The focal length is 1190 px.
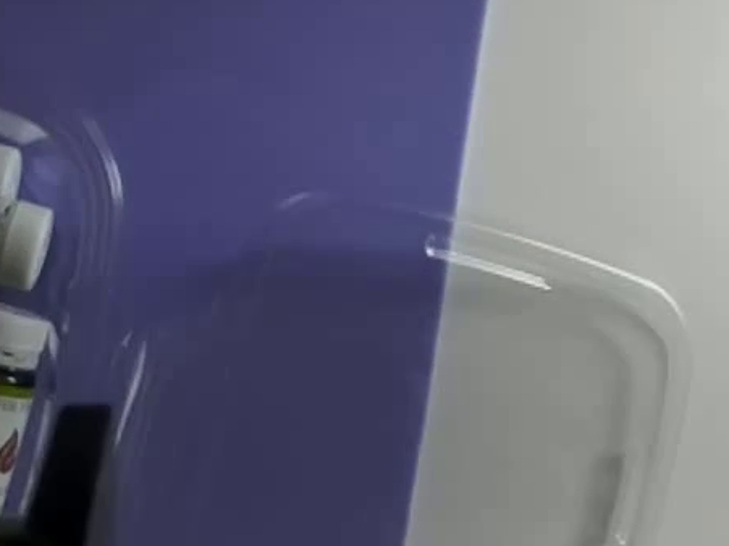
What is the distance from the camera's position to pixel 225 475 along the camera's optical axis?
34.3 cm

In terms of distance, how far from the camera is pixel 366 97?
0.343 m

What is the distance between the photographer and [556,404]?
0.357 metres

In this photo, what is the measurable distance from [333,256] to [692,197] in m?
0.105

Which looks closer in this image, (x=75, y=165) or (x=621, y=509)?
(x=75, y=165)

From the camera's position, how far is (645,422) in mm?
361

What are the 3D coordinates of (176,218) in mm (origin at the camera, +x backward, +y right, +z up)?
(-337, -54, 16)

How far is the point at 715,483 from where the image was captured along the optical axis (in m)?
0.365

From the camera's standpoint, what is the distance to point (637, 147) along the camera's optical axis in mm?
356

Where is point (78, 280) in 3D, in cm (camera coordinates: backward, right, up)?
(-33.3, -8.2, -0.2)

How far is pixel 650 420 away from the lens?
14.23 inches

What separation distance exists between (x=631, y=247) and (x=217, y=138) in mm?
124

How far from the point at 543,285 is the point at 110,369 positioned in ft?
0.421

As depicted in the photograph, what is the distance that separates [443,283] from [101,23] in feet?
0.404

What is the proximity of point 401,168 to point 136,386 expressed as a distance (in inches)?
3.90

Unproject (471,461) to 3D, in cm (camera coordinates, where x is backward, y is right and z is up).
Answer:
(-35.4, 3.1, -5.6)

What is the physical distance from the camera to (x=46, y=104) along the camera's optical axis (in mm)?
330

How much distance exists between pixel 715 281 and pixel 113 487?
0.185 m

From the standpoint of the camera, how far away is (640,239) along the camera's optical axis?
358mm
